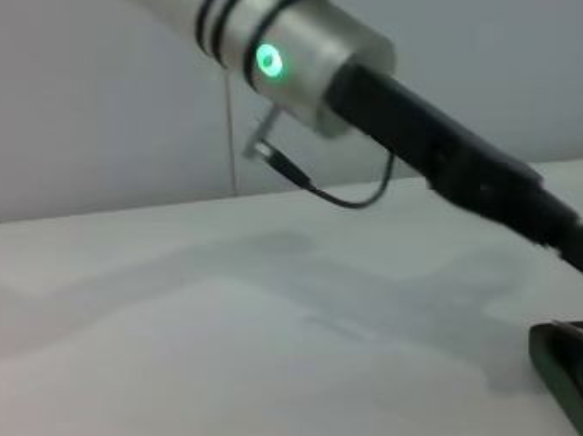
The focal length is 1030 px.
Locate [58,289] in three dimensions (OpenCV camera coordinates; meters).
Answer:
(-0.135, 0.041, 0.624)

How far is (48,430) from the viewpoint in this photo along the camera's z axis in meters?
0.464

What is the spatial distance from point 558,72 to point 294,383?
50.9cm

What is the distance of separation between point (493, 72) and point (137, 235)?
0.349 meters

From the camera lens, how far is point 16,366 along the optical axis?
525 mm

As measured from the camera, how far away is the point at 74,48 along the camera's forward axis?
75.3 cm

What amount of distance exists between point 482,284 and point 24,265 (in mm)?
284

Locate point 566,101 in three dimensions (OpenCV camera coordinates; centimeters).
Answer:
(24.7, -10.4, 90.9)

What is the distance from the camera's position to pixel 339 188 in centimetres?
82.7

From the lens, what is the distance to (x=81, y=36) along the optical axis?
2.468 ft

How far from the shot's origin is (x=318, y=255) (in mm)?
667

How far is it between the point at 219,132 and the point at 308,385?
13.72 inches

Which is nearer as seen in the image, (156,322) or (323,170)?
(156,322)

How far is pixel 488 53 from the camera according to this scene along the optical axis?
0.873 m

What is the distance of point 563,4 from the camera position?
2.893 ft

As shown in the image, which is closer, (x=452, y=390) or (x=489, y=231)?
(x=452, y=390)

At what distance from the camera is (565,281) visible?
61.3 centimetres

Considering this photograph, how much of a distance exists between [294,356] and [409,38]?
15.68 inches

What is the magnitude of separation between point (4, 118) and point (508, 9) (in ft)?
1.370

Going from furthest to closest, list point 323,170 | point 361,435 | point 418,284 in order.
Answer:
point 323,170 → point 418,284 → point 361,435

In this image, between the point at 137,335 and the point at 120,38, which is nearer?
the point at 137,335

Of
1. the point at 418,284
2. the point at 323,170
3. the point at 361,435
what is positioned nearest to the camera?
the point at 361,435

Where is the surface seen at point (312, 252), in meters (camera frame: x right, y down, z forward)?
(0.013, 0.022, 0.675)
